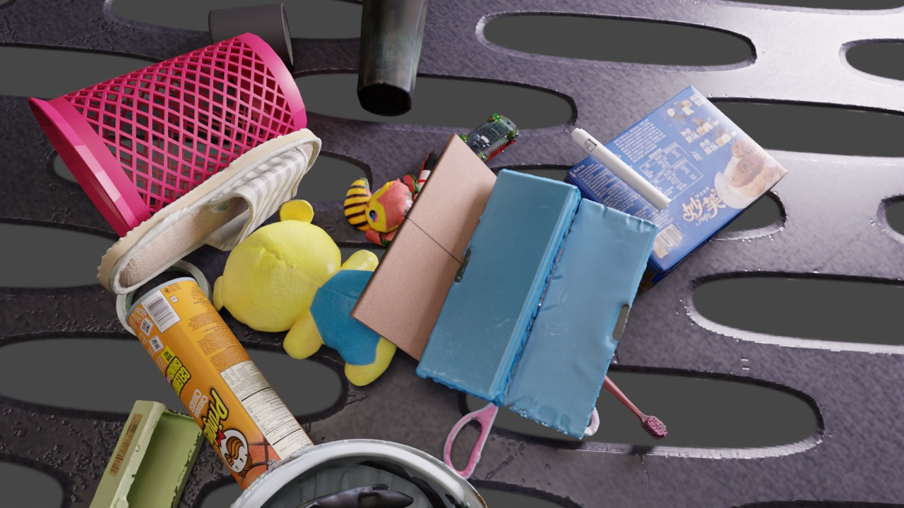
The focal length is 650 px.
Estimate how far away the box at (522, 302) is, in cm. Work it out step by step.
Edge pixels: (577, 186), (491, 403)
Real size across the line of sight ≈ 22.7 cm
Size in pixels = √((577 - 491)² + (403 - 186)²) = 233 px
Depth = focal length · real size / size in pixels = 650 · 22.7 / 233 = 63.3 cm
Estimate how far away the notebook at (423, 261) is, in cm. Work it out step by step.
Edge pixels: (483, 161), (384, 338)
Real size across the line of sight ≈ 20.8 cm
Size in pixels = √((483 - 384)² + (338 - 161)²) = 203 px
Depth = focal length · real size / size in pixels = 650 · 20.8 / 203 = 66.6 cm
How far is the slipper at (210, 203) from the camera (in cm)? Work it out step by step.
Edge pixels: (103, 286), (320, 139)
Real size across the line of sight ≈ 27.1 cm
Size in pixels = √((320 - 103)² + (286 - 139)²) = 262 px
Depth = focal length · real size / size in pixels = 650 · 27.1 / 262 = 67.2 cm
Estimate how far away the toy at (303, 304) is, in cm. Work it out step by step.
Edge pixels: (231, 251), (394, 355)
Real size across the line of sight ≈ 20.1 cm
Size in pixels = √((394 - 231)² + (355 - 251)²) = 193 px
Depth = focal length · real size / size in pixels = 650 · 20.1 / 193 = 67.7 cm
